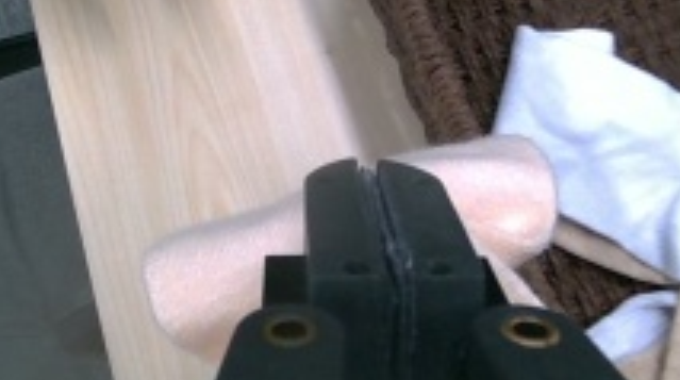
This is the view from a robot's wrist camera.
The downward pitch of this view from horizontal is 75°.
